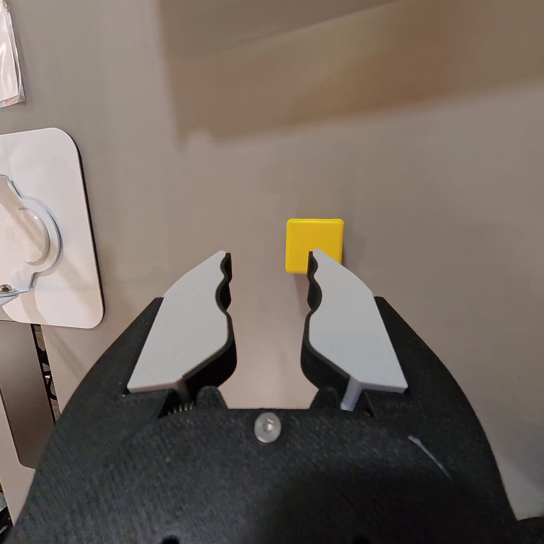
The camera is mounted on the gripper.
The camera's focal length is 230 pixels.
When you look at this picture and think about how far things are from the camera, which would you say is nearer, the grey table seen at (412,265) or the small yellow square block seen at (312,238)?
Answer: The small yellow square block is closer to the camera.
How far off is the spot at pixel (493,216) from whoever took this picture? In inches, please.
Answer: Approximately 7.0 in.
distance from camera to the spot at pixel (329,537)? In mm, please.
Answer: The spot at pixel (329,537) sits about 37 mm away.
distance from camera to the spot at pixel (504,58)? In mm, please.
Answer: The spot at pixel (504,58) sits about 158 mm away.
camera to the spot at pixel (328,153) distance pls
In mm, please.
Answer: That's 194 mm.
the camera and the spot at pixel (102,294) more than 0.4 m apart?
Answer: no
